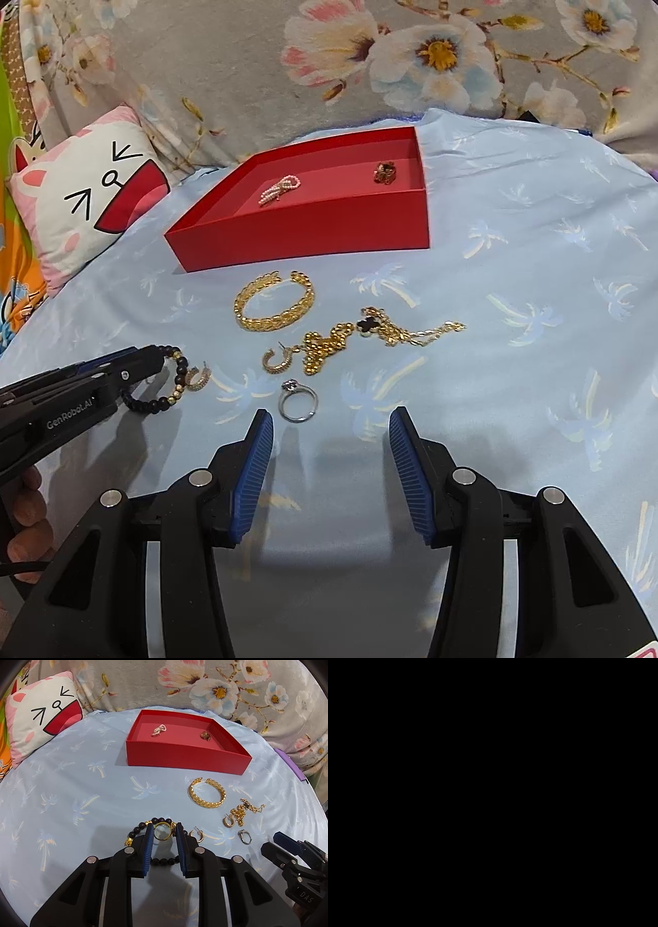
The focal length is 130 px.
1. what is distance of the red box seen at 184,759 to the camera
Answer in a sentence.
It's roughly 20.4 cm from the lens.
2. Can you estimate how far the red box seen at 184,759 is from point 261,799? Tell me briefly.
About 17.4 cm.
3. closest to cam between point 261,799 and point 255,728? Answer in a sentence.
Point 261,799 sits closer.
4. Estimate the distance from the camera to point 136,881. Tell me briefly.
Around 9.9 cm.
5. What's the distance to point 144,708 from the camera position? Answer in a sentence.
The depth is 45.1 cm.
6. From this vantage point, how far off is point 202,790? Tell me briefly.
19.1 cm.
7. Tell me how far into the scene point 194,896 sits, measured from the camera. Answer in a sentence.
I'd estimate 9.2 cm.
